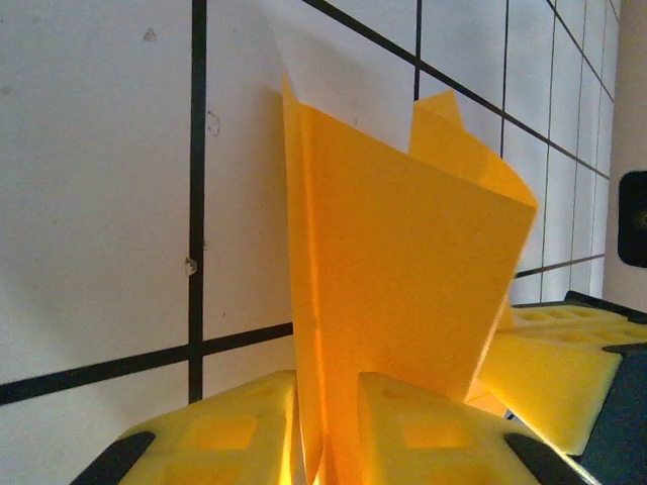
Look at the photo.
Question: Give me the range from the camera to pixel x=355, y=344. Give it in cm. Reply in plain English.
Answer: The estimated depth of pixel x=355, y=344 from the camera is 10.1 centimeters.

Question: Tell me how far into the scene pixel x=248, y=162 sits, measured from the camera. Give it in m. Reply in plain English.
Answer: Pixel x=248, y=162 is at a depth of 0.107 meters.

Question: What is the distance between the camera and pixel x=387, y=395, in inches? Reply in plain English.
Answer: In this image, the depth of pixel x=387, y=395 is roughly 3.1 inches.

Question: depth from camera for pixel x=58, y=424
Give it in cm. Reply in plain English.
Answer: From where the picture was taken, pixel x=58, y=424 is about 7.8 centimeters away.

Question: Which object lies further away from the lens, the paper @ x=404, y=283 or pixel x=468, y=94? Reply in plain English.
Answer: Of the paper @ x=404, y=283 and pixel x=468, y=94, the one sitting further away is pixel x=468, y=94.

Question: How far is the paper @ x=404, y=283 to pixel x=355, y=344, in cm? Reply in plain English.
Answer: The distance of the paper @ x=404, y=283 from pixel x=355, y=344 is about 2.3 centimeters.

